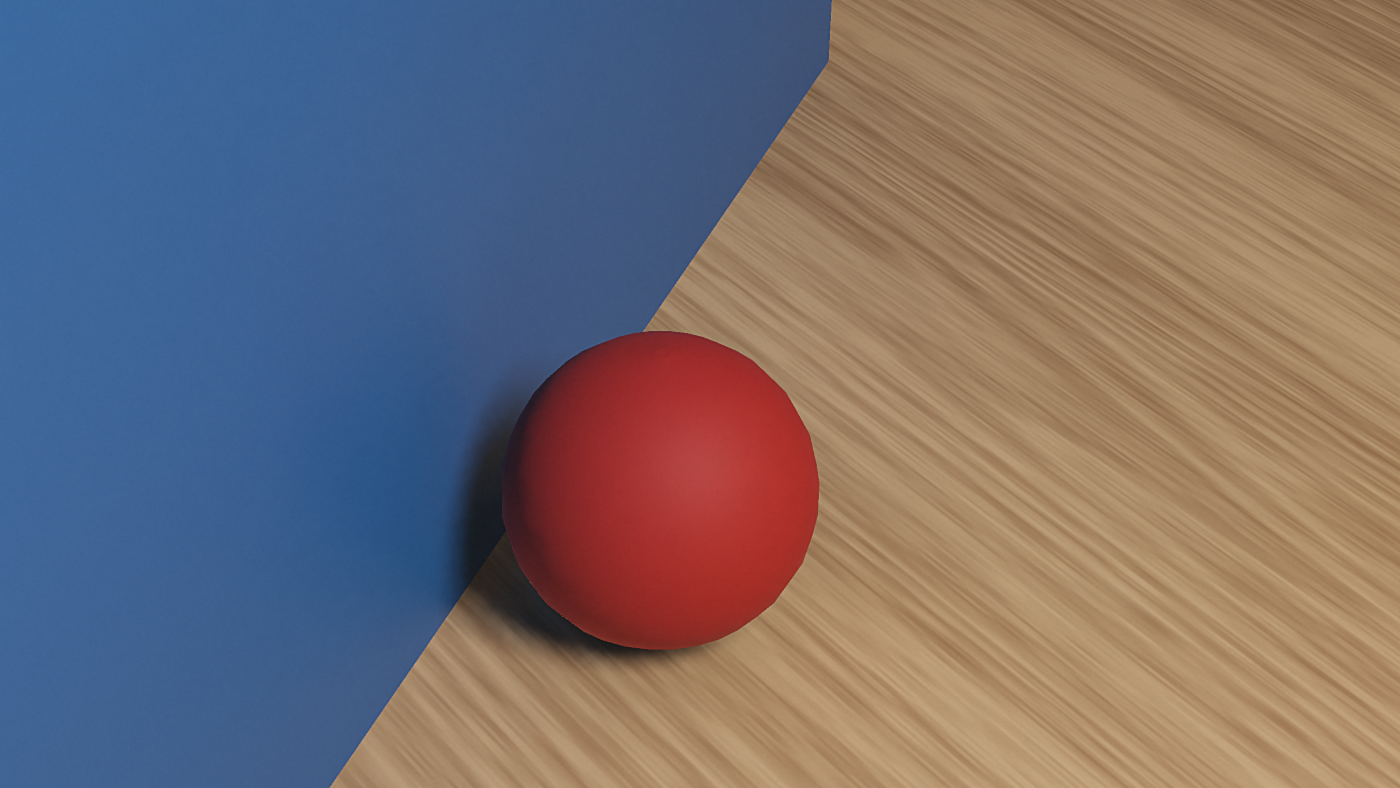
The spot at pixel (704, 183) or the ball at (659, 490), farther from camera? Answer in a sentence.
Out of the spot at pixel (704, 183) and the ball at (659, 490), the one further from the camera is the spot at pixel (704, 183).
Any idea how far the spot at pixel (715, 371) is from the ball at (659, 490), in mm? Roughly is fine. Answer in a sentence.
The distance separating the spot at pixel (715, 371) and the ball at (659, 490) is roughly 22 mm.
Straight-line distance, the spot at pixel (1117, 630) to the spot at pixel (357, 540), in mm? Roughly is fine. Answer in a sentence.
distance from the spot at pixel (1117, 630) to the spot at pixel (357, 540) is roughly 126 mm
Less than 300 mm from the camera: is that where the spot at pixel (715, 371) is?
Nope.
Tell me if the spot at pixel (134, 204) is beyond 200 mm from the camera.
Yep.
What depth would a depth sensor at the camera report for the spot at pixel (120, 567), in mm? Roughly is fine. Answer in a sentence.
The camera sees the spot at pixel (120, 567) at a depth of 364 mm.
